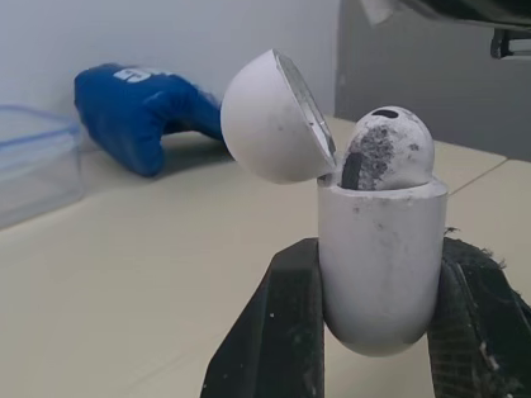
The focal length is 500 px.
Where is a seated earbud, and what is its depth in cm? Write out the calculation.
Pixel: (385, 148)
Endpoints: (346, 148), (434, 148)
Size in the image = 434 - 346 = 88 px
Actual size ≈ 1.3 cm
Depth = focal length × actual size / size in the image = 500 × 1.3 / 88 = 7.4 cm
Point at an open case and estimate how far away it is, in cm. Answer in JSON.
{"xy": [380, 255], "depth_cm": 7.4}
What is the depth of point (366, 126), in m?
0.076
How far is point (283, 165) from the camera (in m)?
0.075
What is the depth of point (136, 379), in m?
0.245
